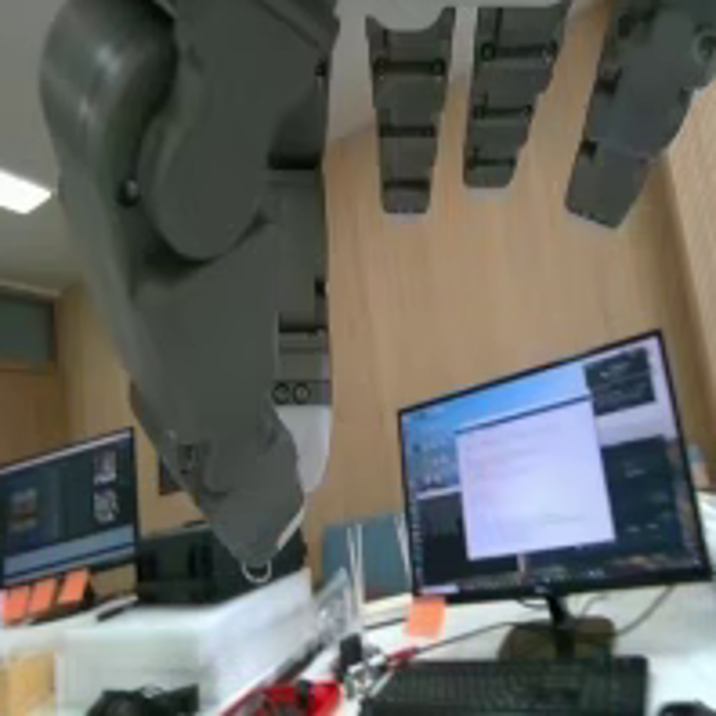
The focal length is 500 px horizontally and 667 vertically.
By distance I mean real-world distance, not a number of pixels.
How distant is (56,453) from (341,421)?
65.78 inches

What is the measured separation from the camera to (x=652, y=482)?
0.82 m

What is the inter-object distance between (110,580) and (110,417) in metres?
2.29

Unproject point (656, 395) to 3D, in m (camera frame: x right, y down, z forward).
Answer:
(0.517, 0.050, 0.834)

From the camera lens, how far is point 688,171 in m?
2.14

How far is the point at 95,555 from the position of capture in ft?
5.16

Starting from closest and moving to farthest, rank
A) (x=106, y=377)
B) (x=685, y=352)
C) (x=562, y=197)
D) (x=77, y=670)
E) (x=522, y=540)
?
(x=522, y=540) < (x=77, y=670) < (x=685, y=352) < (x=562, y=197) < (x=106, y=377)

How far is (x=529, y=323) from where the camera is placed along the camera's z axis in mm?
2569

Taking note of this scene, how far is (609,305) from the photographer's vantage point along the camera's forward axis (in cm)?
239.7

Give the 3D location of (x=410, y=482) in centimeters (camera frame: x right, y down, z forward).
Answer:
(11.5, 20.5, 107.7)

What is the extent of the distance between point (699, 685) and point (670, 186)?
2.03 metres

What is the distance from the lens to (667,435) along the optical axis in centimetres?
81.5

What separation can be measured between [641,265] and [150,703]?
2.41 metres

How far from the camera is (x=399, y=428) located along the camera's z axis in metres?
1.12

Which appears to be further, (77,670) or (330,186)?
(330,186)

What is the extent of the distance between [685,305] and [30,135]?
366.4cm

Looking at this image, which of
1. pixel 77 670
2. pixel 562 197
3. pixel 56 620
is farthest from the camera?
pixel 562 197

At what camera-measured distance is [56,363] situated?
4755 mm

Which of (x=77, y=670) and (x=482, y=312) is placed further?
(x=482, y=312)

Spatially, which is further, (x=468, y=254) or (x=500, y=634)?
(x=468, y=254)

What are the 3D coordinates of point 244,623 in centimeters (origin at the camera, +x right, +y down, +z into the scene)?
(-26.3, 46.3, 114.6)

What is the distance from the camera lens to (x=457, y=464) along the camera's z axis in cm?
102.4

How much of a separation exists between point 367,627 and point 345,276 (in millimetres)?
2041
